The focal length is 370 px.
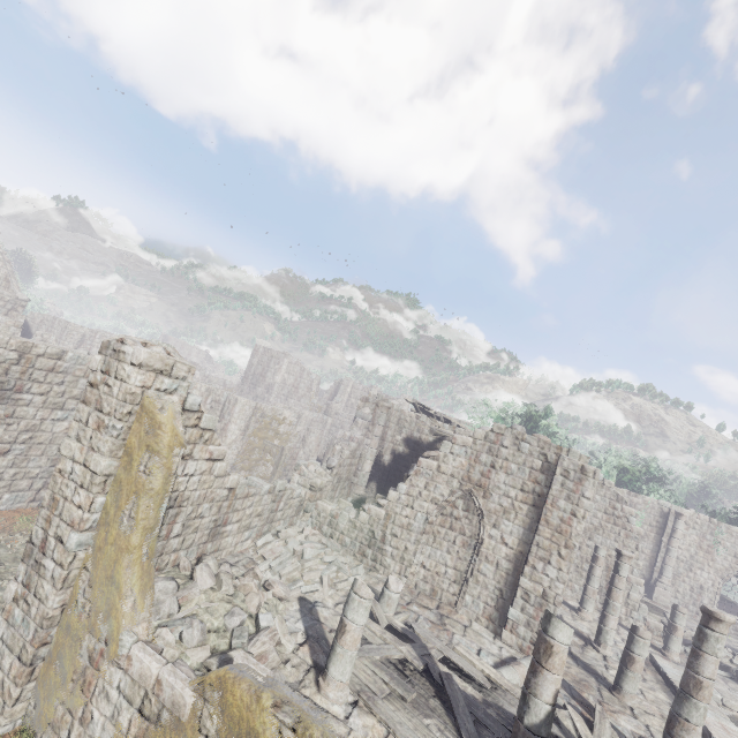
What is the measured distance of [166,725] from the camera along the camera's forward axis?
573 cm

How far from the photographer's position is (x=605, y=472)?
1251 inches

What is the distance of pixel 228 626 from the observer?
8070 mm

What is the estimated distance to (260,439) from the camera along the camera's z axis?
26.4 m

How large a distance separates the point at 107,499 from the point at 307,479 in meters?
9.40

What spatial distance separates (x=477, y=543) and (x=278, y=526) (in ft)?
24.9

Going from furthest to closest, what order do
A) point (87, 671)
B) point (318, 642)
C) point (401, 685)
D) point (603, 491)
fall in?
point (603, 491), point (318, 642), point (401, 685), point (87, 671)

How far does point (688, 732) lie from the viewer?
8250 millimetres

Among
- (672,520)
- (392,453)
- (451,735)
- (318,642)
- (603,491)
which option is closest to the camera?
(451,735)

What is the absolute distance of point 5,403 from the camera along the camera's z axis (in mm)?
13094

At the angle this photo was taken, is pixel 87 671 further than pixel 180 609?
No

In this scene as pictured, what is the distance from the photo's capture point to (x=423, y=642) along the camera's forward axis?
10258mm

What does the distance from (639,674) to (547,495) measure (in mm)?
5575

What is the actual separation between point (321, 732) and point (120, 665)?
3.79 metres

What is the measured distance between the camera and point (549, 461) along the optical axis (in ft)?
44.3

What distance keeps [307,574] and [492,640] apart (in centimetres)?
652

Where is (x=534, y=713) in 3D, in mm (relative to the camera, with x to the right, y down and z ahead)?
(2894, 6020, 6453)

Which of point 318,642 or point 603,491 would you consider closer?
point 318,642

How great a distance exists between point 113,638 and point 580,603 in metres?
19.8

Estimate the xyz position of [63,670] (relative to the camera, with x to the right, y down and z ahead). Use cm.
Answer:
(-556, 549, 672)

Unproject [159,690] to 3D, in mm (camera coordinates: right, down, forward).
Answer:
(-3352, 5144, 5910)

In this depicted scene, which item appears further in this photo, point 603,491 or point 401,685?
point 603,491

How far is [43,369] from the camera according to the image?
1386 cm
